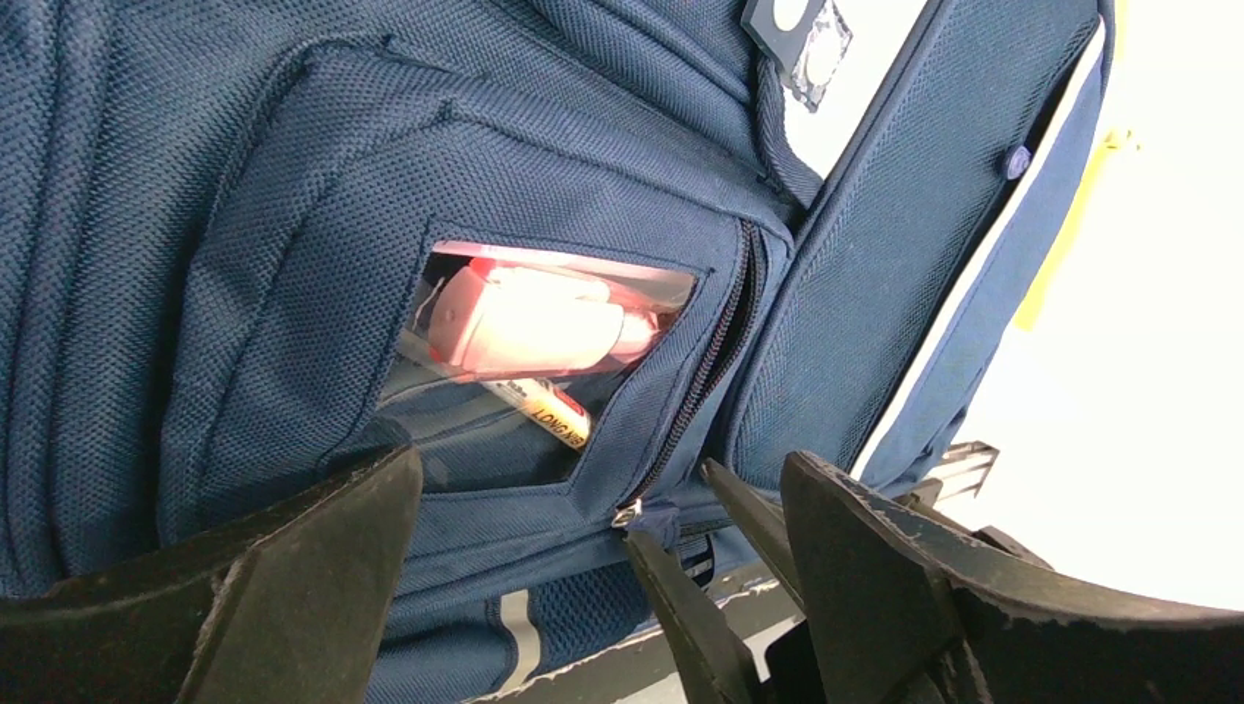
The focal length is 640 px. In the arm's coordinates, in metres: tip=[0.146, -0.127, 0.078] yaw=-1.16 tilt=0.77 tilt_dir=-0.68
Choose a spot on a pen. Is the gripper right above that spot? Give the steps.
Pen: pixel (544, 412)
Spot straight below the gripper: (535, 410)
Error right in the image ≈ 0.003 m
Error up in the image ≈ -0.003 m
Image right, in the arm's axes = (cos(yaw), sin(yaw)) = (cos(-1.16), sin(-1.16)) = (0.399, -0.917)
Image up, in the arm's axes = (-sin(yaw), cos(yaw)) = (0.917, 0.399)
Move = error right * image right + error up * image up = 0.003 * (0.399, -0.917) + (-0.003) * (0.917, 0.399) = (-0.002, -0.004) m
New position = tip + move = (0.146, -0.127) + (-0.002, -0.004) = (0.144, -0.131) m
Length of the move = sqrt((-0.002)^2 + (-0.004)^2) = 0.004 m
Lined up (within 0.02 m)? 0.004 < 0.02, so yes
